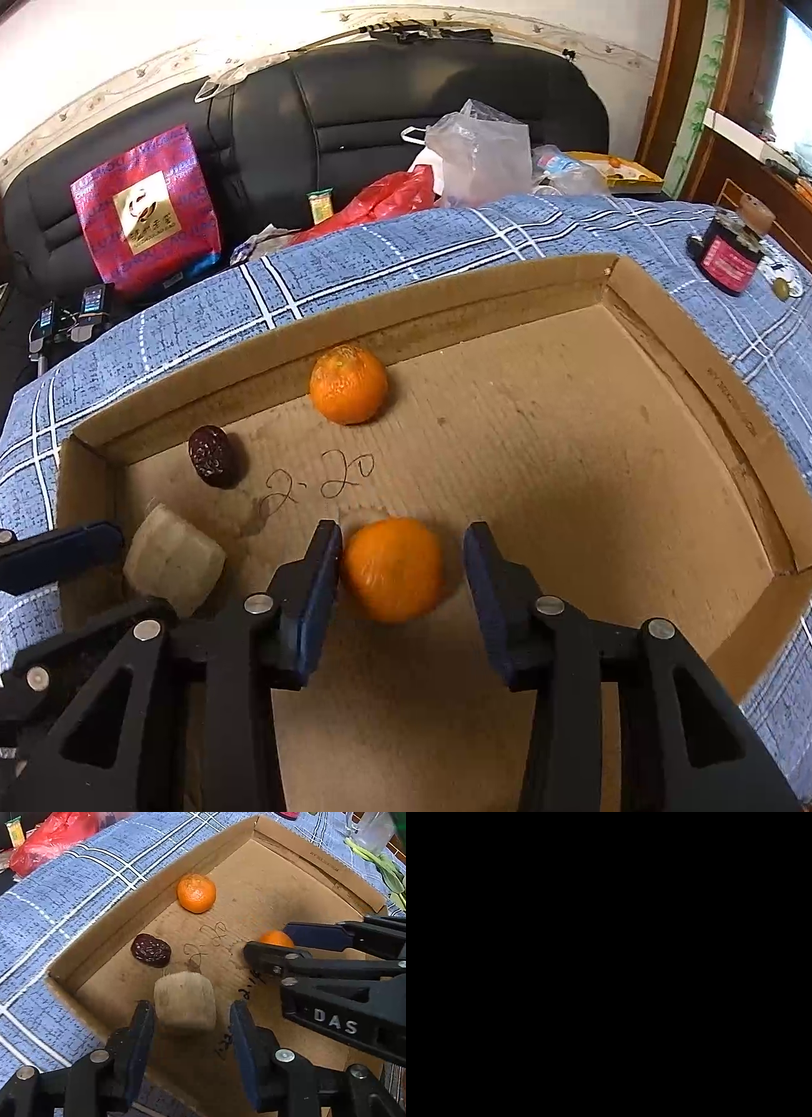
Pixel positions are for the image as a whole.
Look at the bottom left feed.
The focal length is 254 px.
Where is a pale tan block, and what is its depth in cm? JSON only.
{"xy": [185, 1002], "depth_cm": 12.8}
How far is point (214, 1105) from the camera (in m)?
0.126
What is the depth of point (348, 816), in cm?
39.6
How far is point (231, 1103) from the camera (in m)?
0.128
